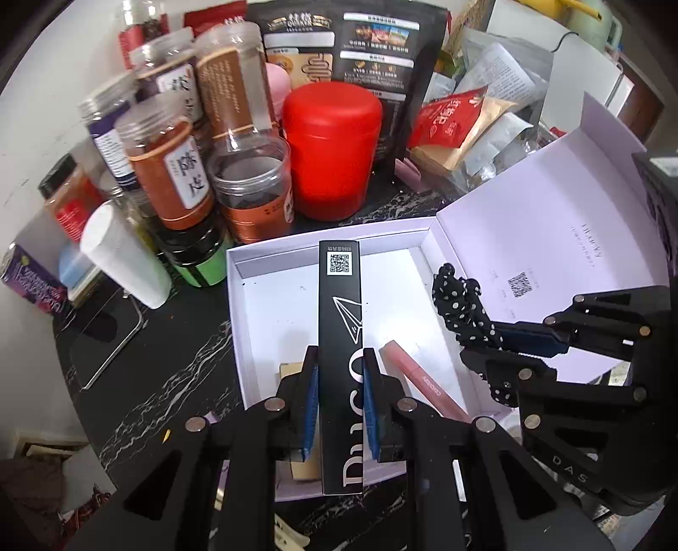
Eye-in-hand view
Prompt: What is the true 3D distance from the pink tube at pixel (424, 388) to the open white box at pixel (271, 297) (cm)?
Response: approximately 17.5 cm

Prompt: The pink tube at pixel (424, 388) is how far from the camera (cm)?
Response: approximately 20.5 cm

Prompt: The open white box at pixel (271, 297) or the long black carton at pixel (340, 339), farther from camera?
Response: the open white box

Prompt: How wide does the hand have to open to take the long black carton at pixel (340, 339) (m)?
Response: approximately 0.018 m

